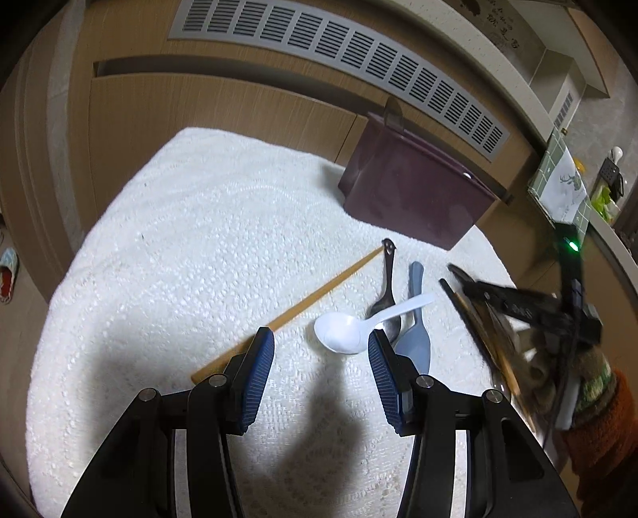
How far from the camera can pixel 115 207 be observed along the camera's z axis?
0.147 metres

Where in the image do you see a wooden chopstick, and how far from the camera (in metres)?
[303, 307], 0.162 metres

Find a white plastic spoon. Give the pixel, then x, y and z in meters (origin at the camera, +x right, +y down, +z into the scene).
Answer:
(351, 331), at (0.021, 0.041, 0.158)

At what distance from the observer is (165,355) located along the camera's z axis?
10.5 cm

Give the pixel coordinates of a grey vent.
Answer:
(339, 56)

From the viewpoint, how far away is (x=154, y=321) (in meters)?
0.114

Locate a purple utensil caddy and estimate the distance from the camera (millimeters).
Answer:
[415,191], 242 millimeters

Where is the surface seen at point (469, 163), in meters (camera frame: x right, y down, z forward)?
(0.289, -0.206, 0.378)

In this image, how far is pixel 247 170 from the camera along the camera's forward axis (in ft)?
0.819

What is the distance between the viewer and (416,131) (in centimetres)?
33.1

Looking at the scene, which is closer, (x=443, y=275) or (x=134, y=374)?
(x=134, y=374)

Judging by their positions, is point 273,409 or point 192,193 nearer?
point 273,409

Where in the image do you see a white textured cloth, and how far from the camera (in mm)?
(180, 247), 152 mm

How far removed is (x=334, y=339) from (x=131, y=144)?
1.366 ft

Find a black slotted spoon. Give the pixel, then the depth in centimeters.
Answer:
(389,277), 21.5 centimeters

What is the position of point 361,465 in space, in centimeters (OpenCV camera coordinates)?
(2.3, 10.9, 10.3)

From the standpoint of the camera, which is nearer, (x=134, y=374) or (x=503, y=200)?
(x=134, y=374)

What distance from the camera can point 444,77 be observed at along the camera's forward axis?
254mm

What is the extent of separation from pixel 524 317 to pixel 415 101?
1.080 feet

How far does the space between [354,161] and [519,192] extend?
1.584 feet

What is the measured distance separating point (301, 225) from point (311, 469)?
191 millimetres

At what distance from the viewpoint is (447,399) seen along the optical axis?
65 millimetres

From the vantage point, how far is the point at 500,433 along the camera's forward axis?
0.045 m
